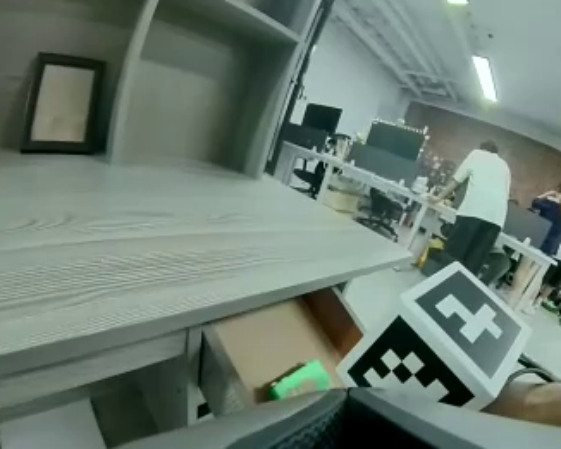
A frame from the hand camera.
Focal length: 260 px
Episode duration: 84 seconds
### How much distance separates the camera from the spot at column 320, row 107?
2.98m.

### the depth at the box near column 296, row 382?
0.24m.

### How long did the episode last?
84 seconds

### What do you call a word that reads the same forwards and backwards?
A palindrome

### I want to know how far the drawer near column 274, row 344 is from the camera.
0.29m.

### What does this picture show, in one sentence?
It shows a tilted view of a wooden-topped desk with an open drawer holding a bright green item, with an office in the background.

### I'd like the distance from the camera to the spot at column 332, row 166.
2.79m.

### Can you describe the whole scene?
A light grey desk with shelves fills the left side, and an open drawer below its top has a bright green object inside. A cube with black-and-white marker patterns is in front at the lower right. Behind are office desks with monitors and chairs, a person in a white top, and a brick-coloured wall.

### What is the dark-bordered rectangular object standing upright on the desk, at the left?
A picture frame

